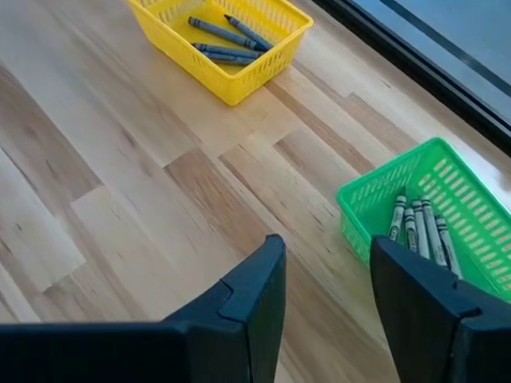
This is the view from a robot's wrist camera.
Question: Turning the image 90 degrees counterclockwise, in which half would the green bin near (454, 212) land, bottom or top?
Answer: top

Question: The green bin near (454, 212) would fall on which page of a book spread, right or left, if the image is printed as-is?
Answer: right

